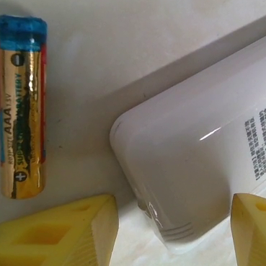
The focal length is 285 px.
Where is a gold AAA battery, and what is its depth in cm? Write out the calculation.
Position in the image: (20, 107)
Edges: (21, 17), (21, 198)
Span in pixels = 198 - 17 = 181 px
Real span ≈ 4.3 cm
Distance from the camera = focal length * real span / span in pixels = 285 * 4.3 / 181 = 6.8 cm
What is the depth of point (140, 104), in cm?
8.7
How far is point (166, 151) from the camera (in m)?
0.076
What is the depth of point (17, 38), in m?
0.059
